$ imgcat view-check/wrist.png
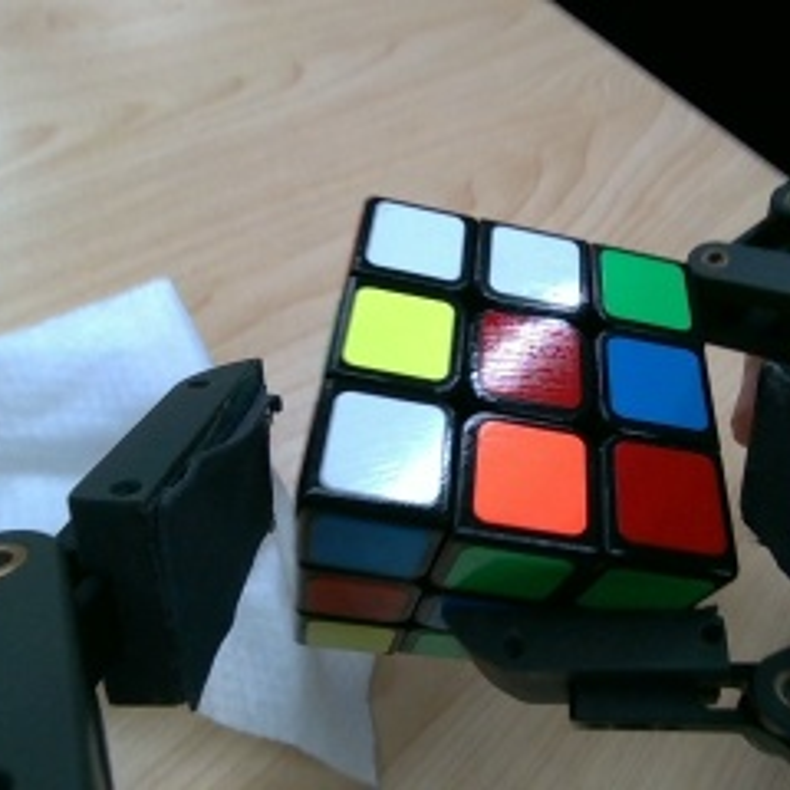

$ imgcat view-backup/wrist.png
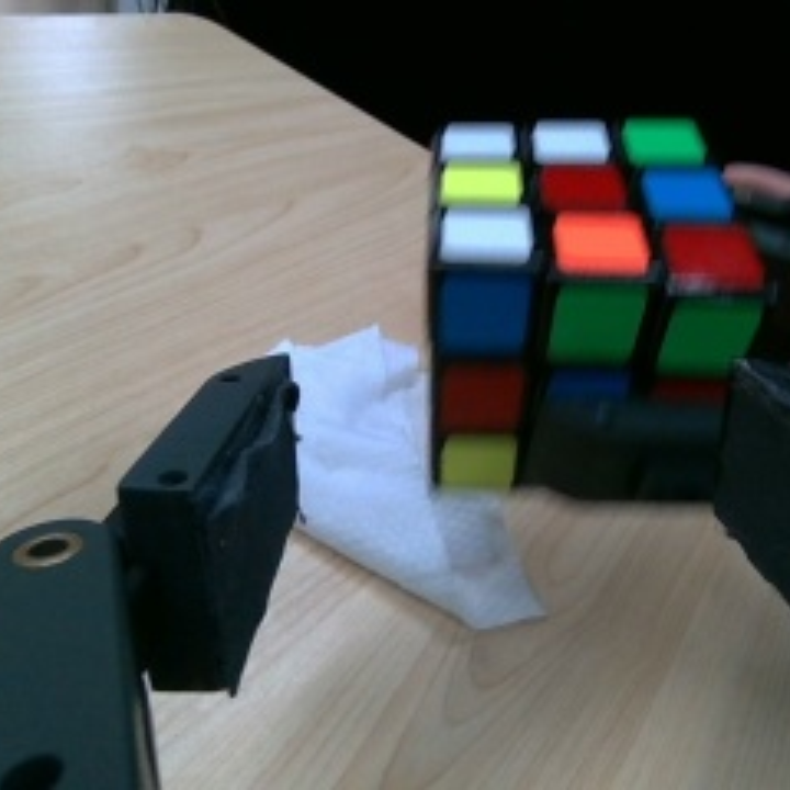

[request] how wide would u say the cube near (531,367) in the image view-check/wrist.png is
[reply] 5.4 cm
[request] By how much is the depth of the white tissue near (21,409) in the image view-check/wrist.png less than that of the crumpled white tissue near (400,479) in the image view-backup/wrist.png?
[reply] 9.2 cm
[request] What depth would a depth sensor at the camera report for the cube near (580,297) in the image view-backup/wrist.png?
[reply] 11.4 cm
